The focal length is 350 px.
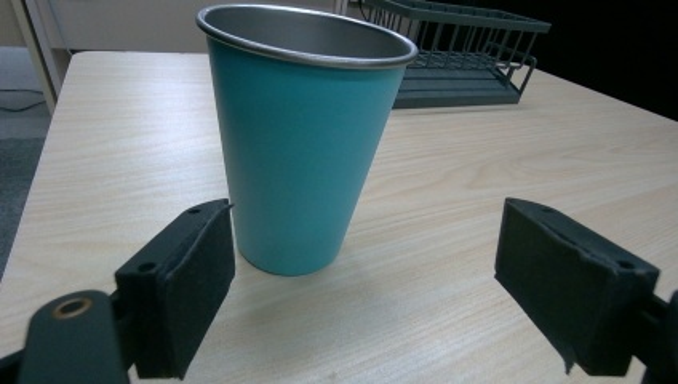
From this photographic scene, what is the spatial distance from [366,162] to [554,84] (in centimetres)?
64.7

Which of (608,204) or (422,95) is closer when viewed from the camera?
(608,204)

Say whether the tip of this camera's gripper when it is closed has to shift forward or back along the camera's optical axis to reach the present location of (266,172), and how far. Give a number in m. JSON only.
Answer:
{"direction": "forward", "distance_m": 0.023}

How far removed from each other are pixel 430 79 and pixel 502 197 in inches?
8.88

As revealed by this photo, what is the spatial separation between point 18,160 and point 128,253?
133.7 centimetres

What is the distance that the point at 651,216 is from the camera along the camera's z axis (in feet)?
0.93

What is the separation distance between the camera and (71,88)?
0.32 metres

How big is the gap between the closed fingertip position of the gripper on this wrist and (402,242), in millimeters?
106

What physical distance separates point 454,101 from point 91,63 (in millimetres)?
418

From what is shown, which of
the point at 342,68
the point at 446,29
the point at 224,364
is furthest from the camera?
the point at 446,29

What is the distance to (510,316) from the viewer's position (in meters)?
0.18

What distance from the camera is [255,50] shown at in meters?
0.11

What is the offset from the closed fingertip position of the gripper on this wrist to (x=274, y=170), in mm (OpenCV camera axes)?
(-35, -16, 22)

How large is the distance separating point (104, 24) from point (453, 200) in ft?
5.16

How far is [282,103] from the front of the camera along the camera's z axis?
0.382ft

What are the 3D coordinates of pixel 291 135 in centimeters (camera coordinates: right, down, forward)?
(-1.7, -2.0, 12.4)

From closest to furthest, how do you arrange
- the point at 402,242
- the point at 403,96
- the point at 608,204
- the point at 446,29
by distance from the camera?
the point at 402,242
the point at 608,204
the point at 403,96
the point at 446,29

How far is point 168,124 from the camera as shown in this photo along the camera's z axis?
0.947 feet

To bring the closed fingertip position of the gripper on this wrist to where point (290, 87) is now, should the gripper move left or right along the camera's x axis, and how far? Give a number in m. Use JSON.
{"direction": "left", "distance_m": 0.025}

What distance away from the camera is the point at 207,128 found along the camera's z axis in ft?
0.95

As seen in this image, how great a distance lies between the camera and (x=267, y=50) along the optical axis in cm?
10.5

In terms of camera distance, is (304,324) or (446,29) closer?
(304,324)

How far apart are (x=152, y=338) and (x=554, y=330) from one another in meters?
0.09

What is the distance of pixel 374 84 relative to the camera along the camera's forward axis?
12.1 cm

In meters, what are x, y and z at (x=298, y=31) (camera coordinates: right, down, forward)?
(-0.020, -0.081, 0.173)

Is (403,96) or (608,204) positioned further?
(403,96)

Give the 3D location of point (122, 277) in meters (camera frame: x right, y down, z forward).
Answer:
(-0.040, 0.016, 0.063)
